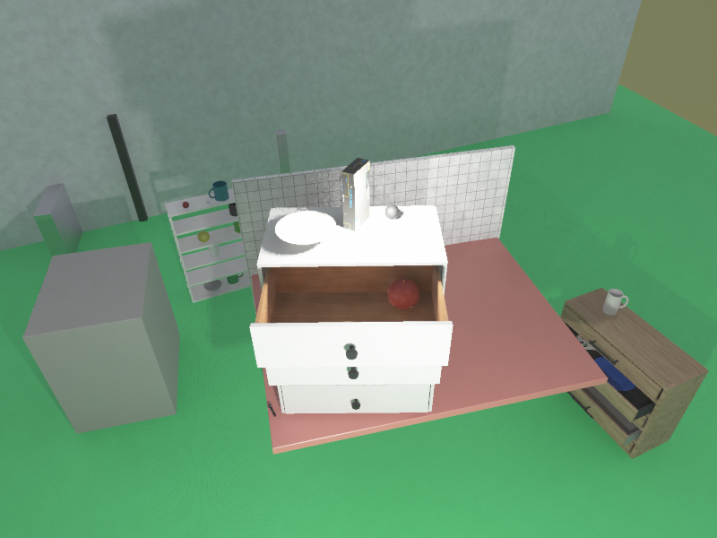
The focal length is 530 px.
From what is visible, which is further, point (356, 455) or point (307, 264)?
point (356, 455)

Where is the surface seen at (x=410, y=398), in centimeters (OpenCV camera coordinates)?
(15.5, 39.0, 160.5)

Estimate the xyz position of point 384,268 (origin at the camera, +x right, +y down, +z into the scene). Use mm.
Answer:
(66, -1, 1387)

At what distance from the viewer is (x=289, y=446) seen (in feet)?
5.186

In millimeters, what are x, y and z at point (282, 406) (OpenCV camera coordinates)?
(-234, 425, 1648)

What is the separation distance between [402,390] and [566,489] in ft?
4.334

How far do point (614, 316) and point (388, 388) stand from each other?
1.513m

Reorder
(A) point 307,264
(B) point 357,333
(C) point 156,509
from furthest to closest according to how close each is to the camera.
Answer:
1. (C) point 156,509
2. (A) point 307,264
3. (B) point 357,333

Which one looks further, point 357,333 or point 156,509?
point 156,509

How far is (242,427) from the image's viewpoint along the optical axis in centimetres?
270.0

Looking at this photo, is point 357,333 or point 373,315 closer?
point 357,333

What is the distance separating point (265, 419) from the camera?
8.979 feet

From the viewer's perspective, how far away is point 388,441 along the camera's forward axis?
2.620m

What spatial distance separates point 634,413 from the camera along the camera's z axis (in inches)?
90.00

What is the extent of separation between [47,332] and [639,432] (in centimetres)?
267.1

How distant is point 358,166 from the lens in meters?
1.343

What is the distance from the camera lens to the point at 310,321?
134.9 cm

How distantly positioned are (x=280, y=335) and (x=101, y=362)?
1653 millimetres

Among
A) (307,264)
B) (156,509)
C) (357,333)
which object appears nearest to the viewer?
(357,333)

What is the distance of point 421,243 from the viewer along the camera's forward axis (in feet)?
4.484

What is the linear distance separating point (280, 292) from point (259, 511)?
4.517 feet

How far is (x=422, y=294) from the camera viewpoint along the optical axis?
4.671 ft

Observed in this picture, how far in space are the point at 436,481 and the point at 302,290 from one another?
146.4 centimetres
